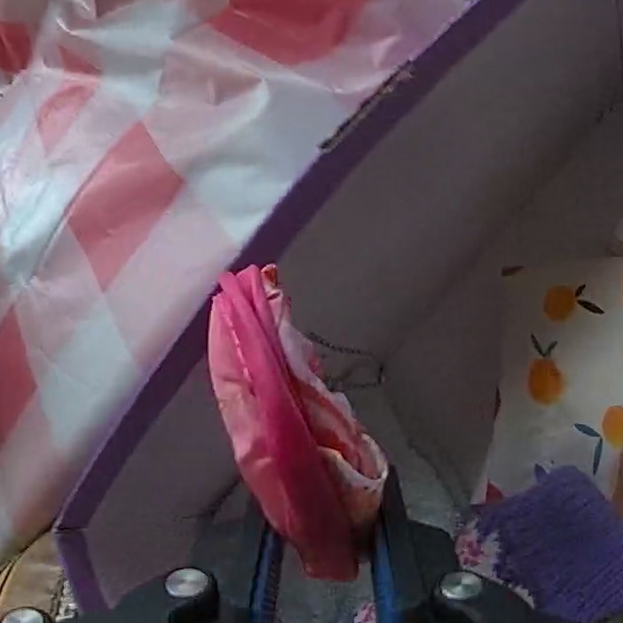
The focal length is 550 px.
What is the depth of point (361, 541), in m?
0.094
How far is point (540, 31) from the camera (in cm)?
14.3
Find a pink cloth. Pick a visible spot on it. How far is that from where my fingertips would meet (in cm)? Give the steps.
Where the fingertips would meet: at (331, 488), depth ≈ 12.9 cm
Pink cloth: at (311, 468), depth ≈ 8.8 cm
Ahead = object depth − fingertip depth = 8.8 − 12.9 = -4.1 cm
Right of the fingertips ≈ -0.4 cm
Down from the fingertips ≈ -1.5 cm
Total distance = √(ahead² + right² + down²) = √((-4.1)² + (-0.4)² + (-1.5)²) = 4.4 cm
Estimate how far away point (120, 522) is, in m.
0.188
